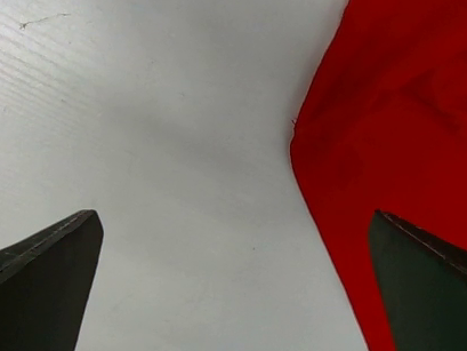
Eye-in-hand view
Forward gap along the tool axis between gripper tips and the red cloth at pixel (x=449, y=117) in inches? No need to be exact. Return JSON.
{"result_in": 3}
Which way, and how far, should the hand shift sideways to be centered on the red cloth in inches? No need to be exact. Return JSON. Use signs: + is right.
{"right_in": 4}
